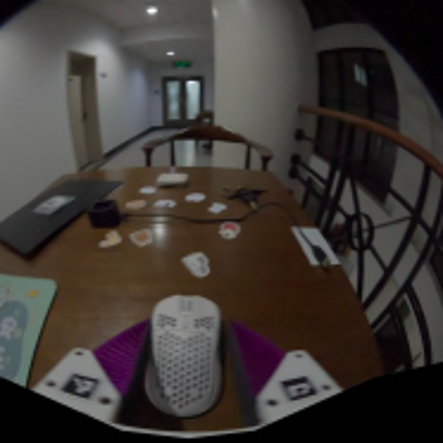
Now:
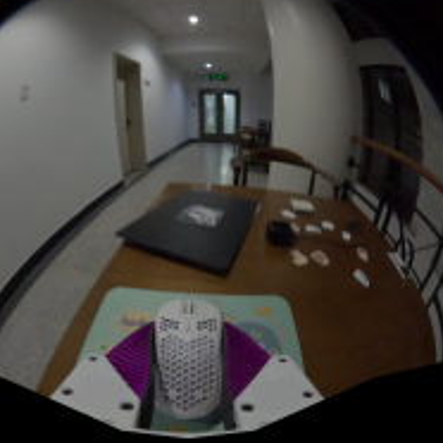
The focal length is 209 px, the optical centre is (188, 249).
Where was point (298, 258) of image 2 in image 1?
[110, 239]
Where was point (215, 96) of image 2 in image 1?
[179, 83]
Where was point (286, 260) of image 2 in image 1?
[94, 242]
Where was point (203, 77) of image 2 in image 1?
[167, 65]
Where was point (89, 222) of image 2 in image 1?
hidden
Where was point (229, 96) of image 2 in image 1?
[193, 82]
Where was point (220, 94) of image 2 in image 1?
[184, 80]
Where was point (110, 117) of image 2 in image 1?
[63, 113]
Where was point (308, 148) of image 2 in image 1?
[248, 124]
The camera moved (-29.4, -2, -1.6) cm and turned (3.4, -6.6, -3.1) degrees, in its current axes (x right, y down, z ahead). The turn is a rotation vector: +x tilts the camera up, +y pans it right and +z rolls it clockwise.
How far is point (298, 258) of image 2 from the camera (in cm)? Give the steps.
In image 1: (110, 239)
Lens distortion: too large to triangulate
Depth by eye ≈ 35.0 cm
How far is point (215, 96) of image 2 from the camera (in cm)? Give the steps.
In image 1: (179, 83)
Lens distortion: too large to triangulate
Depth by eye ≈ 518.0 cm
